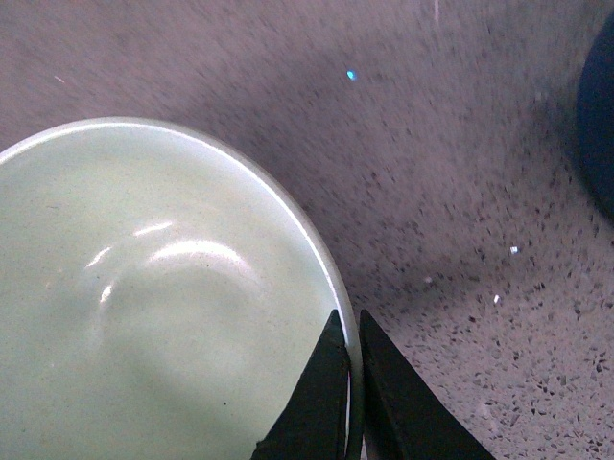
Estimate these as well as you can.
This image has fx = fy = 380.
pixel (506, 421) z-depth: 6.6 inches
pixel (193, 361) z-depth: 5.7 inches
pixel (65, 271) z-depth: 5.8 inches
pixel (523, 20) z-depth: 7.7 inches
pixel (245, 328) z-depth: 5.6 inches
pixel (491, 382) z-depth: 6.8 inches
